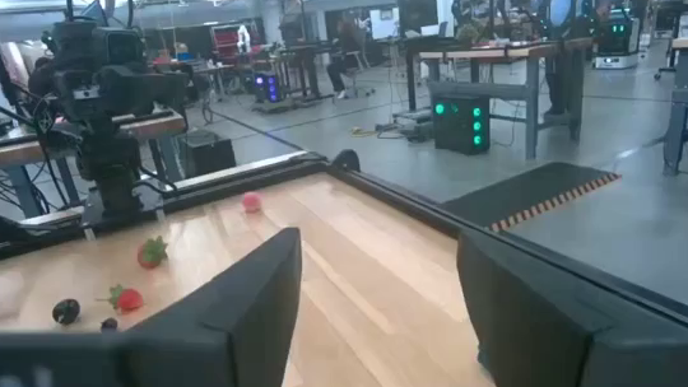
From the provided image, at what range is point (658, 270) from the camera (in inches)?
72.85

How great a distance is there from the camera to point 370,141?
389.8cm

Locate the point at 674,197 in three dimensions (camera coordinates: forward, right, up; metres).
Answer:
(2.442, 1.973, -0.027)

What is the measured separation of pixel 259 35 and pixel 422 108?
6.739 ft

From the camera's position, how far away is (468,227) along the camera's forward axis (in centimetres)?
49.1

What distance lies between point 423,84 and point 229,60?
7.078ft

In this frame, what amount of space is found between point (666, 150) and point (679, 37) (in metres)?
0.801

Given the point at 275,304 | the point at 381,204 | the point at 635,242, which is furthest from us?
the point at 635,242

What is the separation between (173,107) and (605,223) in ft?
7.961

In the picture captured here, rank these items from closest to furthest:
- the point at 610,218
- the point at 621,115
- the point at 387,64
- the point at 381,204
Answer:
the point at 381,204 < the point at 610,218 < the point at 621,115 < the point at 387,64

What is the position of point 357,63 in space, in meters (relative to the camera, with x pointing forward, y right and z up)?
(4.820, 0.156, 1.525)

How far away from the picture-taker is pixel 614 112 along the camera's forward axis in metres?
4.010

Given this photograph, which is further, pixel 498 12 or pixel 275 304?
pixel 498 12

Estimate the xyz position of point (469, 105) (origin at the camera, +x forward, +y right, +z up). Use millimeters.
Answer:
(3087, 938, 663)

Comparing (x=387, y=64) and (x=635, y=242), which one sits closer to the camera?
(x=635, y=242)

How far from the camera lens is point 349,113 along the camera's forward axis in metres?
4.574

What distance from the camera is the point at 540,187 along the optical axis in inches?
107.91

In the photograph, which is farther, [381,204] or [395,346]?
[381,204]

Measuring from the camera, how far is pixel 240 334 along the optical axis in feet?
0.214

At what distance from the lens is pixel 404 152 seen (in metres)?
3.594

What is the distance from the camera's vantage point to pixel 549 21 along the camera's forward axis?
3108mm

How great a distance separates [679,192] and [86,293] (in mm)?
3100

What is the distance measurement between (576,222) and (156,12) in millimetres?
4289
